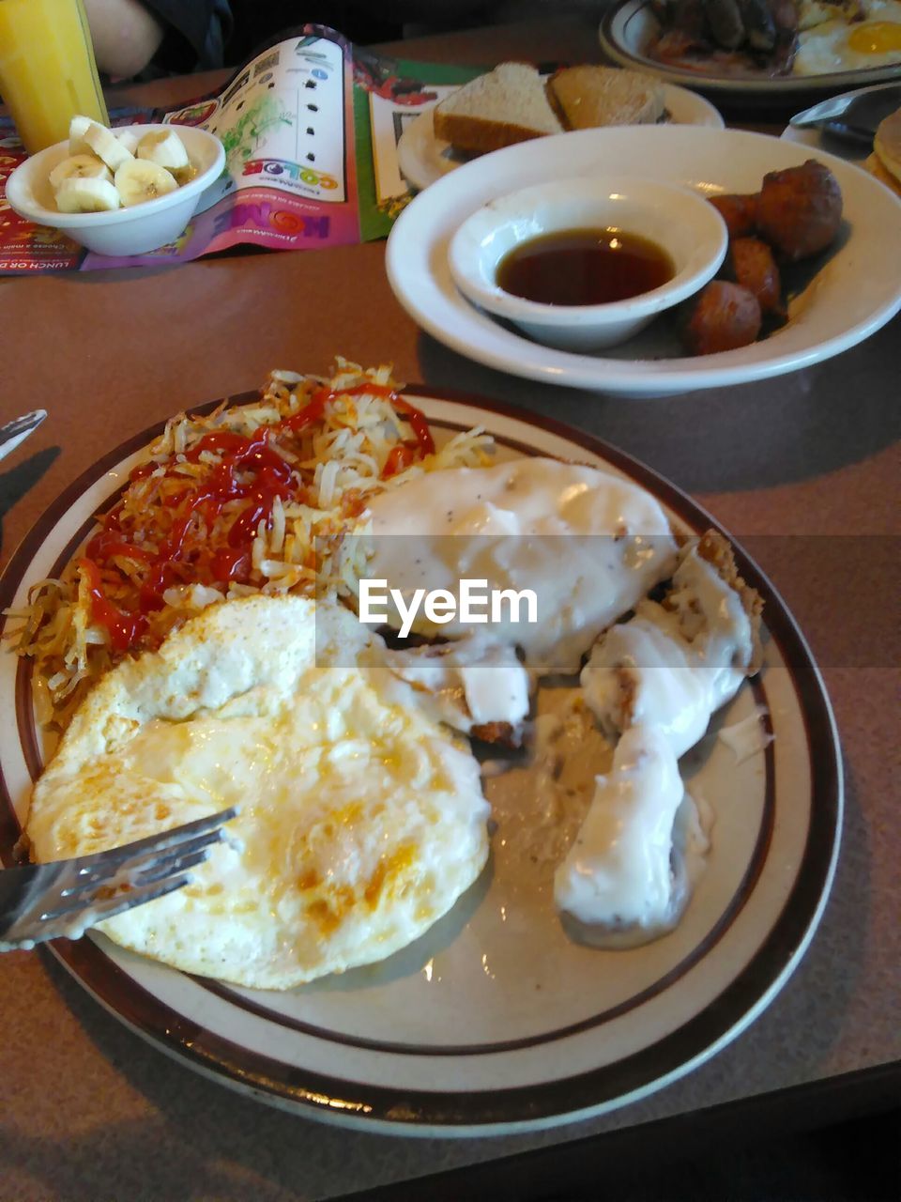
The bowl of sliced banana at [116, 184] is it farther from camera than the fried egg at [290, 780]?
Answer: Yes
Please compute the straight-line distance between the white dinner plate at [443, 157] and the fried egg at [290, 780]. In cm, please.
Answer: It's about 37.9 cm.
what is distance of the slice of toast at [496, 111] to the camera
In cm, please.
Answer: 53.1 cm from the camera.
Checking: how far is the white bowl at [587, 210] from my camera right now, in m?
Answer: Approximately 0.470 m.
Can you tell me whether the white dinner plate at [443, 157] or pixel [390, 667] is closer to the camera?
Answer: Pixel [390, 667] is closer to the camera.
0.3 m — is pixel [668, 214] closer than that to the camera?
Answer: No
